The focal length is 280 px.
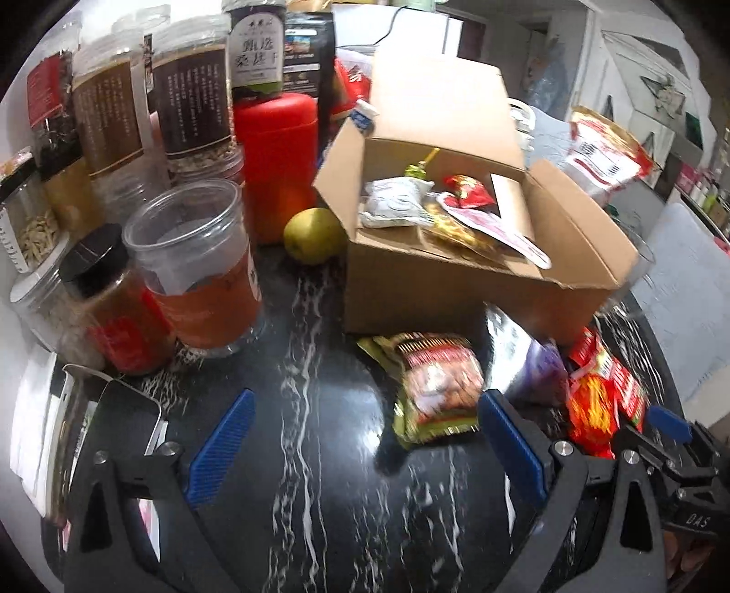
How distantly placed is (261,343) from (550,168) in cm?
39.2

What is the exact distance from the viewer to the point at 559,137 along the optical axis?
0.57m

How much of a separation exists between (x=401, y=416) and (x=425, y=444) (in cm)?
4.4

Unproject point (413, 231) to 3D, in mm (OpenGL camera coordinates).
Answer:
(58, 90, -316)

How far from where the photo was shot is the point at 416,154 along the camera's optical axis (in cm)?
31.9

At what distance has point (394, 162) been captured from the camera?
32.8 centimetres

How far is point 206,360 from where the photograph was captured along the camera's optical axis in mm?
192

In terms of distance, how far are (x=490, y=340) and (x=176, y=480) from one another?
0.17 meters

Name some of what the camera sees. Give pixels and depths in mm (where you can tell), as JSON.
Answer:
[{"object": "phone", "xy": [123, 420]}, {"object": "yellow fruit", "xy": [315, 235], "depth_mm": 236}, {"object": "green packet", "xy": [434, 383], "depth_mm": 147}, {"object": "red canister", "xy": [278, 151], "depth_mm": 209}]

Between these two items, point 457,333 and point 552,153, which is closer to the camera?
point 457,333

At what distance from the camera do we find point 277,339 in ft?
0.70

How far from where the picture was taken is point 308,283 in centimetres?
25.5

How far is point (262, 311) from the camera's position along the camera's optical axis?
0.21 meters

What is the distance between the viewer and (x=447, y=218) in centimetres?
29.1

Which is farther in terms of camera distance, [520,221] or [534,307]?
[520,221]

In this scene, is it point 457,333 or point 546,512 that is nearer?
point 546,512

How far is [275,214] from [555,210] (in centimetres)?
31.6

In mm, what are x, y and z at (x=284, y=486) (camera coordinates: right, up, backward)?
(-49, -109, -143)
